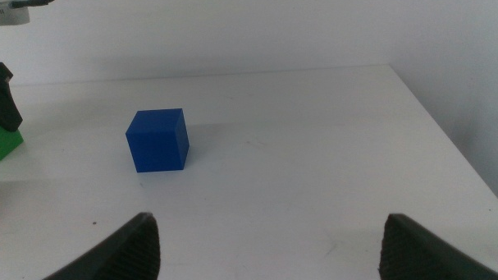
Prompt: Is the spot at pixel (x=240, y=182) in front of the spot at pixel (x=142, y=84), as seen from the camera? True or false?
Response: True.

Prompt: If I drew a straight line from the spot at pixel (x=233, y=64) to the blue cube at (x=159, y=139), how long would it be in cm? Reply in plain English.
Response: 29.7 centimeters or so.

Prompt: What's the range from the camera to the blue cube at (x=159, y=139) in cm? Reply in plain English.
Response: About 38.4 centimeters from the camera.

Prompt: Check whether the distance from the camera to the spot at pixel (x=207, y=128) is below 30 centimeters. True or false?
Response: False.

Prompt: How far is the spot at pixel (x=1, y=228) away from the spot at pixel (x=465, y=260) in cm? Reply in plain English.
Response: roughly 37.3 centimeters

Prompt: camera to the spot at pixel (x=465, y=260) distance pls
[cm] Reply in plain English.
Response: The spot at pixel (x=465, y=260) sits about 8.7 centimeters away.

